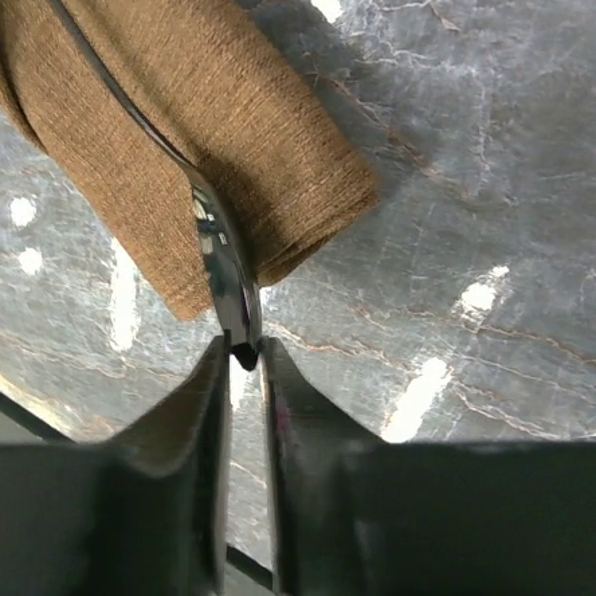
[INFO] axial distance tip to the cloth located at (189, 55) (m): 0.042
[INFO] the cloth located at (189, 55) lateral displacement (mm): left 13
